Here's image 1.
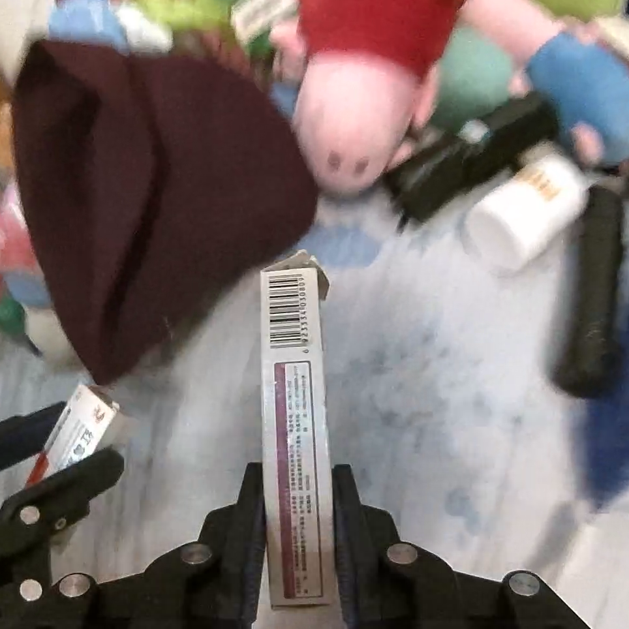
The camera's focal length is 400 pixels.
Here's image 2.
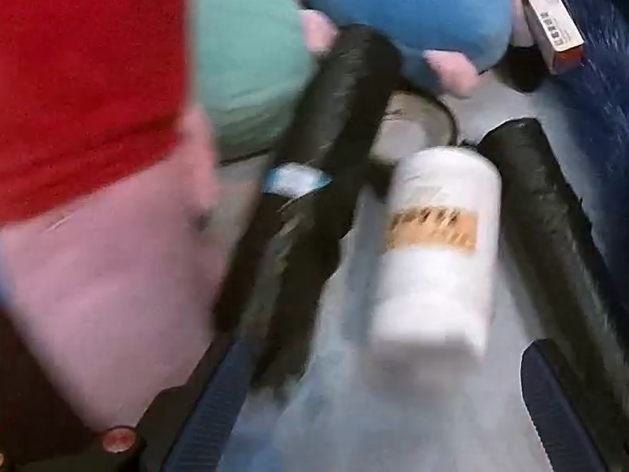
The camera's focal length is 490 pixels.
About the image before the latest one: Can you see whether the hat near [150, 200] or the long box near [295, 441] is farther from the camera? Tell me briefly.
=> The hat is further.
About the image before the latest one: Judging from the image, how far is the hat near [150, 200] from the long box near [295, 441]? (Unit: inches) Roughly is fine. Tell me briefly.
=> Roughly 5 in.
